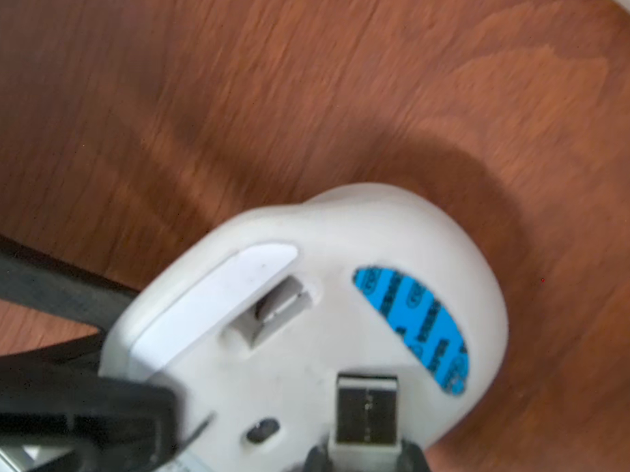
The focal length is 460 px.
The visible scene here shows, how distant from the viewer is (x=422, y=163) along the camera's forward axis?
11.2cm

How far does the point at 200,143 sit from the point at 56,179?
0.053m

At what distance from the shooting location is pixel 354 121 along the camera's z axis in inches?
4.62

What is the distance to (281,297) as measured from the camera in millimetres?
95

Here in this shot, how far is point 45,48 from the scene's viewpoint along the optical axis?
5.93 inches

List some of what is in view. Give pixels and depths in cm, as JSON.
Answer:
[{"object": "white mouse", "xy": [375, 234], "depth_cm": 8.8}]

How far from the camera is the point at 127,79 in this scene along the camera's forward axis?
0.141 metres

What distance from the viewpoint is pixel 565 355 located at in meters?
0.106

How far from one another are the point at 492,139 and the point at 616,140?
27 millimetres

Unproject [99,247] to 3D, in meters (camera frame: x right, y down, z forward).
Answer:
(-0.066, 0.003, 0.152)

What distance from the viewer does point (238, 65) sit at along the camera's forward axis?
0.418 ft

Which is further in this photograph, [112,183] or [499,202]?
[112,183]

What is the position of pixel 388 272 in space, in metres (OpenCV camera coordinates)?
(0.015, 0.006, 0.089)

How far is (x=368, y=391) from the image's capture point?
90 mm

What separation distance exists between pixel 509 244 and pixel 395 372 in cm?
4.2

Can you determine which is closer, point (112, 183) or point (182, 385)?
point (182, 385)

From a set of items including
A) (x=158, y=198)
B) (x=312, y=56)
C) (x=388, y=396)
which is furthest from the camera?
(x=158, y=198)
